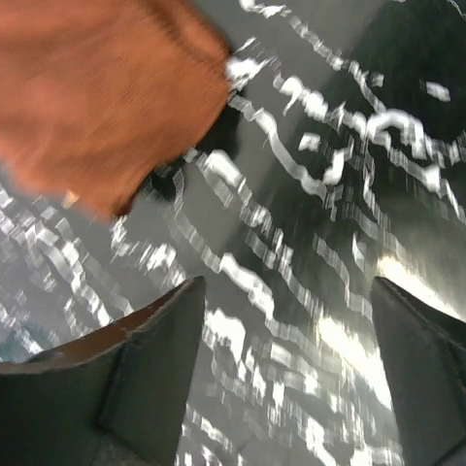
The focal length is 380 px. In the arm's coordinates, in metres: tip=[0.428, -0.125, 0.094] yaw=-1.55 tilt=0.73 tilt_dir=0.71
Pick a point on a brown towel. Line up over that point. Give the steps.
Brown towel: at (96, 89)
Going straight down, the gripper lands at: (358, 230)
Gap right in the picture ≈ -0.152 m
Gap up in the picture ≈ 0.078 m
Picture right, in the arm's axes = (cos(yaw), sin(yaw)) = (cos(-1.55), sin(-1.55)) = (0.021, -1.000)
Picture up, in the arm's axes = (-sin(yaw), cos(yaw)) = (1.000, 0.021)
Move = gap right × picture right + gap up × picture up = -0.152 × (0.021, -1.000) + 0.078 × (1.000, 0.021) = (0.075, 0.154) m
New position = tip + move = (0.428, -0.125) + (0.075, 0.154) = (0.503, 0.029) m
Length of the move = √(0.075² + 0.154²) = 0.171 m
Lined up to begin with (within 0.02 m)? 0.171 ≥ 0.02, so no
